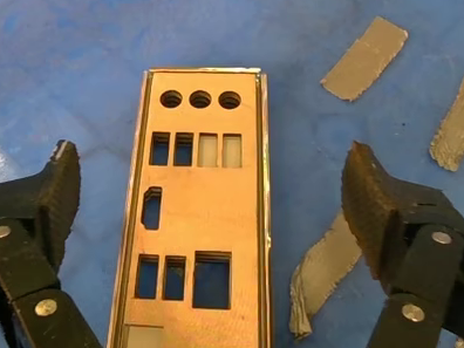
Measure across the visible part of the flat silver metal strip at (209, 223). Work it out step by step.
Real span ≈ 5.1 cm
Endpoints: (124, 223), (270, 223)
Span in the image = 270 − 124 = 146 px
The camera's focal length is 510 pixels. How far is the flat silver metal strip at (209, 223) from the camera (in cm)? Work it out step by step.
Depth = focal length × real span ÷ span in the image = 510 × 5.1 ÷ 146 = 17.8 cm
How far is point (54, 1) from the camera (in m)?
0.26
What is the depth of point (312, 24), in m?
0.24
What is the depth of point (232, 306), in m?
0.16
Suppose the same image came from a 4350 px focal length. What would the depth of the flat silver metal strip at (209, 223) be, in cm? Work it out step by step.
Depth = focal length × real span ÷ span in the image = 4350 × 5.1 ÷ 146 = 152.0 cm
